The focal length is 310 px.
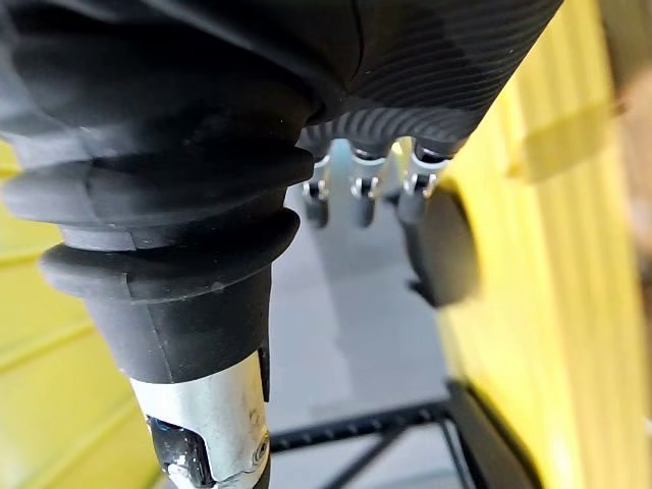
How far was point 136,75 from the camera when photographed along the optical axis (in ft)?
0.149

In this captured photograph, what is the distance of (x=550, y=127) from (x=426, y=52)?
4.76 inches

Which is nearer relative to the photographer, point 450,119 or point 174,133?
point 174,133

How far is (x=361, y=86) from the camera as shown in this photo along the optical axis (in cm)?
8.1

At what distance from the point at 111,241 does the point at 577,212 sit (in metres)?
0.199

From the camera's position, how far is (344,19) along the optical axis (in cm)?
5.5

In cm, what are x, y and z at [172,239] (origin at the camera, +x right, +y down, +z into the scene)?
(-2.9, -0.3, 6.2)

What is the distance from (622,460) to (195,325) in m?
0.257

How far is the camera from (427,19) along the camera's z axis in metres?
0.063

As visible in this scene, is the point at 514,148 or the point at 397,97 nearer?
the point at 397,97

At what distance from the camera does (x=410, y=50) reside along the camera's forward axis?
0.235 ft

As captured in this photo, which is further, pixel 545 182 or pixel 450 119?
pixel 545 182

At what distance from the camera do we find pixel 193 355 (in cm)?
7.9

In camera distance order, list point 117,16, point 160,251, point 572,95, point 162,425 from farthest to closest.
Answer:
point 572,95, point 162,425, point 160,251, point 117,16

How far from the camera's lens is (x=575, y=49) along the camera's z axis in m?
0.147

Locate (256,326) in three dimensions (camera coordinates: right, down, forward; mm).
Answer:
(-17, 20, 86)

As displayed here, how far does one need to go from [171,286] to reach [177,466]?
0.058m

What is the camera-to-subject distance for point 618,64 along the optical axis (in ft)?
0.654

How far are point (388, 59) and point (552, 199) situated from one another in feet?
0.437

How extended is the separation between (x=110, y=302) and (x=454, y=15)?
9.4 cm

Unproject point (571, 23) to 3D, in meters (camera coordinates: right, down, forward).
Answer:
(0.122, -0.112, 0.145)

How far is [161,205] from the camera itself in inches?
2.11

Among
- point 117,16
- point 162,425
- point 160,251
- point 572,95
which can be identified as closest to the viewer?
point 117,16
